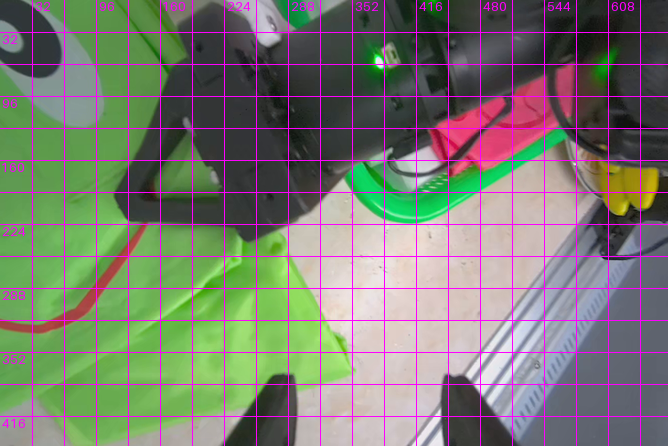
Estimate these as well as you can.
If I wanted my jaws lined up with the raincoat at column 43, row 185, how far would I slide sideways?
Left: 13.7 centimeters.
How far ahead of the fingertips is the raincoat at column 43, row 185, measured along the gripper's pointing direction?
Roughly 7.1 centimeters.
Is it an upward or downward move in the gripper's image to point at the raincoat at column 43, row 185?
Up.
